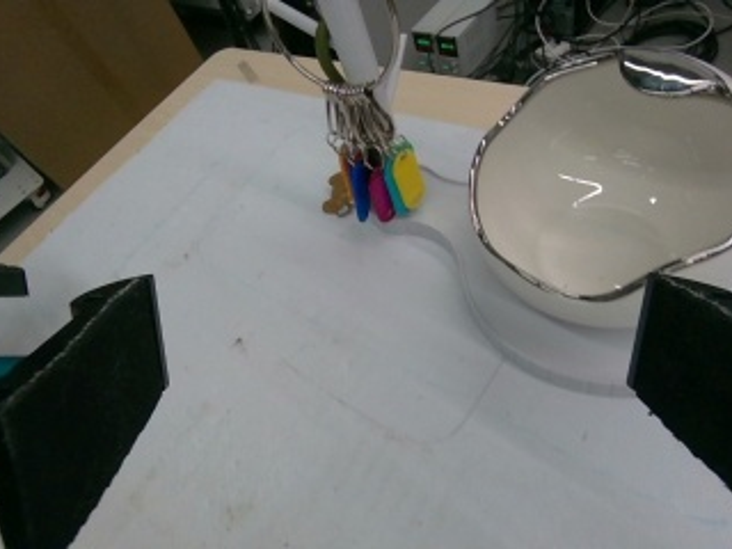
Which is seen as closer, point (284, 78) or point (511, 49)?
point (284, 78)

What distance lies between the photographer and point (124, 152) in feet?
1.955

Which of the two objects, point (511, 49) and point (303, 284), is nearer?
point (303, 284)

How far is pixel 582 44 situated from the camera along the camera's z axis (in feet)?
4.708

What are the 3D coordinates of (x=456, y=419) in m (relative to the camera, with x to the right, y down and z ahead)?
(0.050, 0.080, 0.278)

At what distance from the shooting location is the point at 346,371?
1.032 feet

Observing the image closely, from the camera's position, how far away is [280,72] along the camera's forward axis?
1.948 feet

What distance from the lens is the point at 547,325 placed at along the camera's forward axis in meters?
0.280

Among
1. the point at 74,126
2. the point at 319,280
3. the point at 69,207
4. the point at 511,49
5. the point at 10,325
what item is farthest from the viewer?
the point at 74,126

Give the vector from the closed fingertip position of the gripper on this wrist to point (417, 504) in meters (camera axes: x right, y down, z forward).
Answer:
(0.023, 0.113, 0.146)

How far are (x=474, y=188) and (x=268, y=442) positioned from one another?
0.192m

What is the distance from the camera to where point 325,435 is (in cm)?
29.4

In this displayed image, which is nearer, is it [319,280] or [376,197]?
[376,197]

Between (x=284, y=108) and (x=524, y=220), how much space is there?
1.015 feet

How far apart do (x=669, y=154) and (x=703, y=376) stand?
0.734 feet

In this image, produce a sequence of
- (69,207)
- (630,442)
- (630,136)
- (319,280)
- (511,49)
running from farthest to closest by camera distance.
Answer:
(511,49) > (69,207) > (319,280) > (630,136) > (630,442)

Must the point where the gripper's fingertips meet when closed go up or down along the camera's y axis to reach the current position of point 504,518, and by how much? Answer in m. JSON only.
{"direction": "down", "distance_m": 0.112}

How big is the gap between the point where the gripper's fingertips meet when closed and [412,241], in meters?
0.251

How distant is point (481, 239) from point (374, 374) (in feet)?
0.358

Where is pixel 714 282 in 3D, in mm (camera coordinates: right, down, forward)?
(142, 3, 208)

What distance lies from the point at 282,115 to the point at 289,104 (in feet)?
0.059

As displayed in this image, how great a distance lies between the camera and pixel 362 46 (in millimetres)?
276

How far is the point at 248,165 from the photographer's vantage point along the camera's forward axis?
47.1 cm

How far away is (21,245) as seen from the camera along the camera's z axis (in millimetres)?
541

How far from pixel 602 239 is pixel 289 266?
21.5cm

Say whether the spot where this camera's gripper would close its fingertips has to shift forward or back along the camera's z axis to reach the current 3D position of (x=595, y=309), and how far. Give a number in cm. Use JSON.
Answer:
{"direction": "forward", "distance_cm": 11.2}

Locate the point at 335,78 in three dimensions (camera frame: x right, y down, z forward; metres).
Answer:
(-0.019, -0.119, 0.300)
